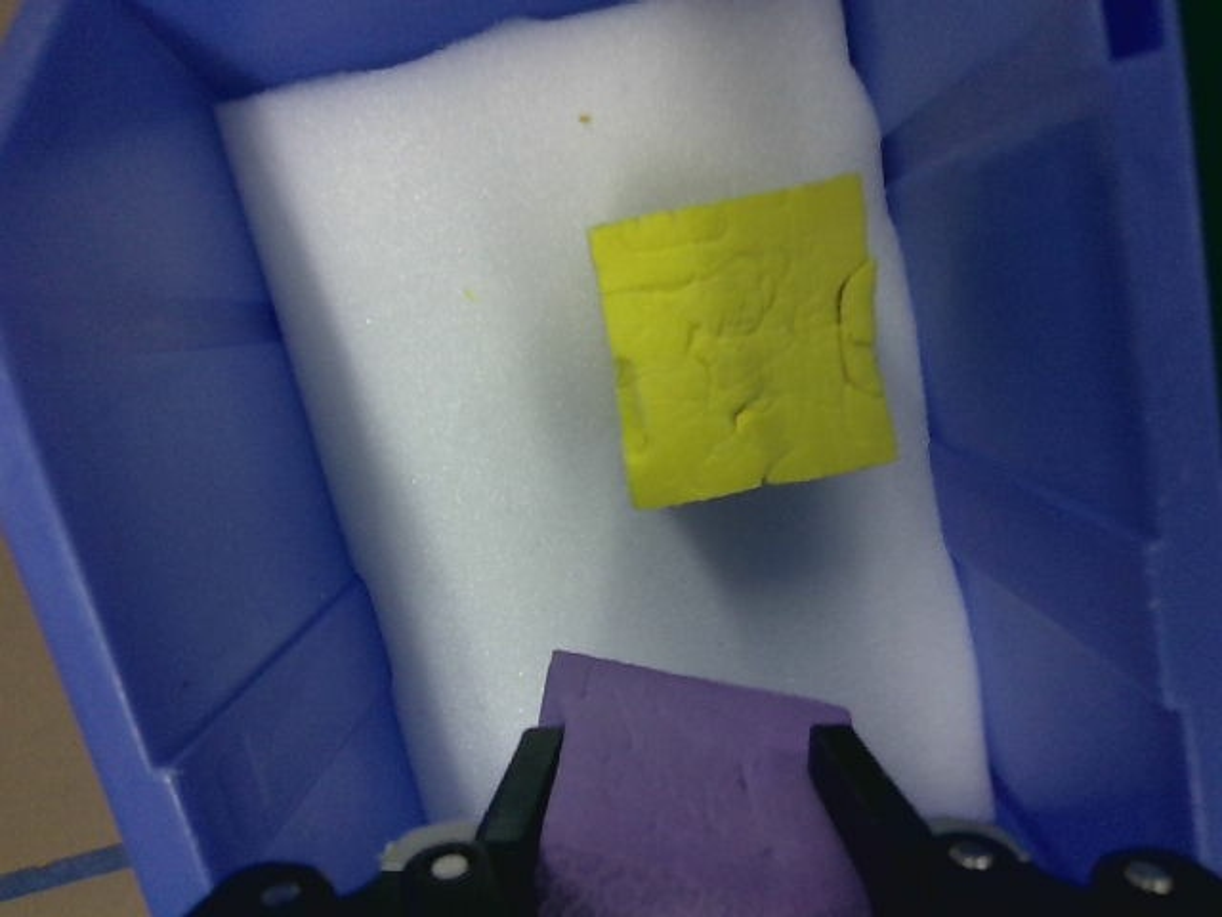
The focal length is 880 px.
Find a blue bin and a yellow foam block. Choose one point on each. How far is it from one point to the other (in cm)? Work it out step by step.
Blue bin: at (167, 511), depth: about 17.4 cm
Yellow foam block: at (736, 300), depth: about 18.1 cm
Offset in the image plane: about 12.1 cm
Depth offset = 18.1 - 17.4 = 0.7 cm
Total distance = sqrt(offset in the image plane^2 + depth offset^2) = sqrt(12.1^2 + 0.7^2) = 12.1 cm
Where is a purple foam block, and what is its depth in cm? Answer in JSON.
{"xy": [684, 810], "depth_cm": 14.1}
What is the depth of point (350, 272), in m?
0.242
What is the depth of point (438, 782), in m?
0.267
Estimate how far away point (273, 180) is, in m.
0.237
